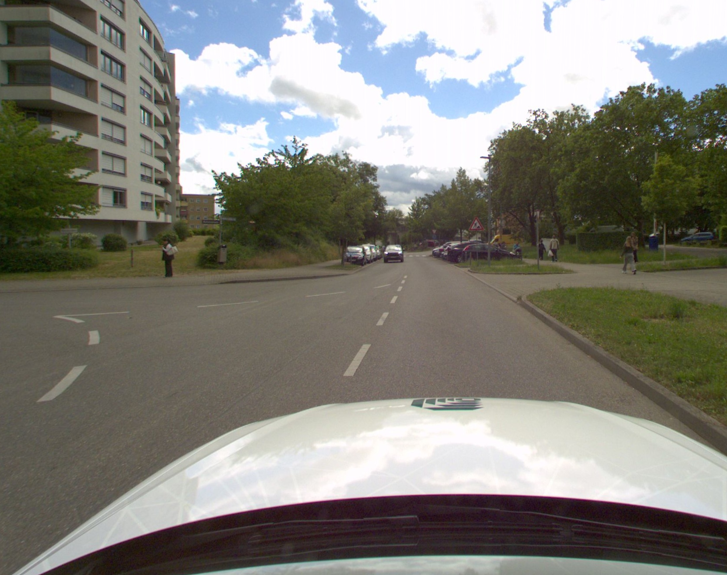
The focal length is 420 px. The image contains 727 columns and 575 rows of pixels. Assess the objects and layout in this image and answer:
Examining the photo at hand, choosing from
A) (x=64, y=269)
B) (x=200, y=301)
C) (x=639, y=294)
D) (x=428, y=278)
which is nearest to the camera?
(x=639, y=294)

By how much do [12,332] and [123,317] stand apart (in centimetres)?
179

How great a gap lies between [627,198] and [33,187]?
1499 inches

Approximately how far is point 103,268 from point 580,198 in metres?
31.4

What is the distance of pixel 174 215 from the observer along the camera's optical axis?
210 feet

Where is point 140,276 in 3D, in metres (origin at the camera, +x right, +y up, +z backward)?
(-9.20, 0.60, -20.22)

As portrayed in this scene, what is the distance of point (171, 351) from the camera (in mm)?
6839

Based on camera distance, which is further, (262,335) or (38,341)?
(38,341)

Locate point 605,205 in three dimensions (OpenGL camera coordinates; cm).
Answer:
(2040, 664, -3234)

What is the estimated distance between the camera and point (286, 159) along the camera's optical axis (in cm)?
3419

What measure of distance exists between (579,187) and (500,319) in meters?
28.6

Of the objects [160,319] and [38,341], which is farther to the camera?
[160,319]

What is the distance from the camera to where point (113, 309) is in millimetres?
12004

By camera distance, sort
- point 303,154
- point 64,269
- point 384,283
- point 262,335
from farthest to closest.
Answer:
point 303,154 → point 64,269 → point 384,283 → point 262,335

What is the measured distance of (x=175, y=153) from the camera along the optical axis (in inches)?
2907

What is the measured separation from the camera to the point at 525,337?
6.43 meters

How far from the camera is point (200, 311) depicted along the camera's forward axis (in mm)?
10927

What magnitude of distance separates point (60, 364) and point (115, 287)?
1235 centimetres

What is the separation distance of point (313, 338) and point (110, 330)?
163 inches

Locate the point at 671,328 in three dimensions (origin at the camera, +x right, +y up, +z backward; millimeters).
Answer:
(4636, -646, -5797)

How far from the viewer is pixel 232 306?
1159cm

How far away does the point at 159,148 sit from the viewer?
167ft

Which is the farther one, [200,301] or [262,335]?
[200,301]
